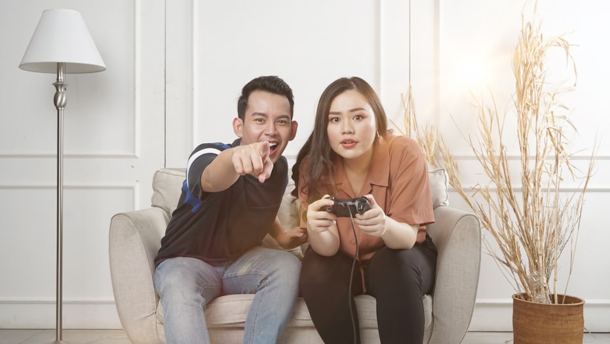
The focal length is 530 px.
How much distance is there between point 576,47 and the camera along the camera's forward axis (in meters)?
2.55

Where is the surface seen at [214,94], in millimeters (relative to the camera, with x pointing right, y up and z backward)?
(-441, 379, -2586)

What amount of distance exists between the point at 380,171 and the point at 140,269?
0.81 meters

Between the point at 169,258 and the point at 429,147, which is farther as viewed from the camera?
the point at 429,147

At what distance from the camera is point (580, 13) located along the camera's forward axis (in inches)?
100

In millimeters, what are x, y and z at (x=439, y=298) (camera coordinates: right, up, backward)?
(417, -391, -1638)

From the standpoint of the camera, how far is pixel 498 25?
8.39 ft

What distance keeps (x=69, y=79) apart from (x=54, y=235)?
765 mm

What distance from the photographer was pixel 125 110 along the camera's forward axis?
2.59m

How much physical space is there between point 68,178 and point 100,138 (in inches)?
10.0

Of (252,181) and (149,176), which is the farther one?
(149,176)

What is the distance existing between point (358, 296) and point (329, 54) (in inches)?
52.5

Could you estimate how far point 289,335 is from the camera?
1.68 m

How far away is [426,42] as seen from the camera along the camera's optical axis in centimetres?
257

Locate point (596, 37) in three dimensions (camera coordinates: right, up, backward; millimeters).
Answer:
(1403, 648, -2545)

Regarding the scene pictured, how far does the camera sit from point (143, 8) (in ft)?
8.49

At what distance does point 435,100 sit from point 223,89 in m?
1.03

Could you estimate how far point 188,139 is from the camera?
2.59 m

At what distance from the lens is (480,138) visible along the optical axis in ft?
8.40

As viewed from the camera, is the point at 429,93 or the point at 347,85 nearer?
the point at 347,85

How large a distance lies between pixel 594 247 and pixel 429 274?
53.9 inches
